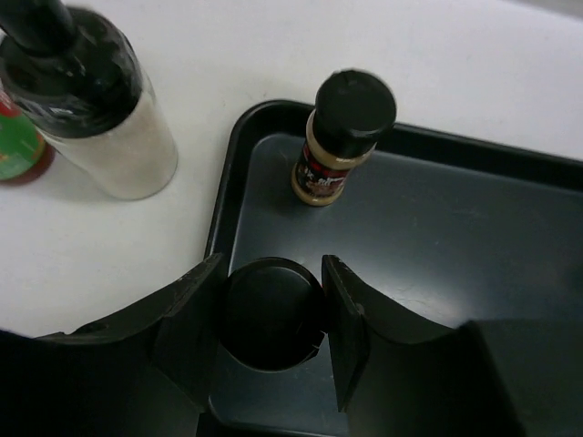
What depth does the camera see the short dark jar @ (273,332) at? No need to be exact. 13 cm
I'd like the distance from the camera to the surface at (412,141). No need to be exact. 28 cm
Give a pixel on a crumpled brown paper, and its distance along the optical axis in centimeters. This photo doesn't show any crumpled brown paper.
